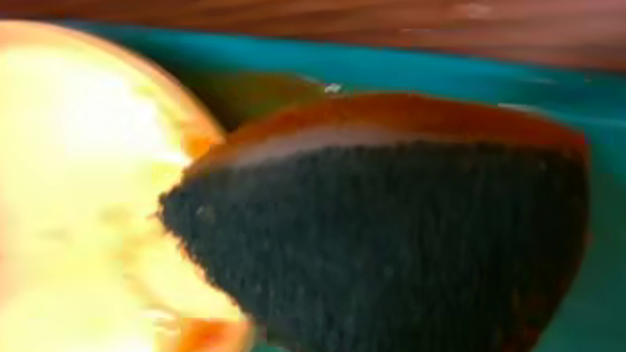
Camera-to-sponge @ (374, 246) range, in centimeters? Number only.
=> 6.8
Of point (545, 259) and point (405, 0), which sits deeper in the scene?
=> point (405, 0)
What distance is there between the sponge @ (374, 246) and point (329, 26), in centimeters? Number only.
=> 17.8
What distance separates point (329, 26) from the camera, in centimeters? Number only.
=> 23.4
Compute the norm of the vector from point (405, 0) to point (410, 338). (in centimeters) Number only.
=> 16.9
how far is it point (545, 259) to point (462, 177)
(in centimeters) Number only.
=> 1.5
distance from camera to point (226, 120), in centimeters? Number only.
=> 26.4
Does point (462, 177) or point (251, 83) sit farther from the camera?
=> point (251, 83)
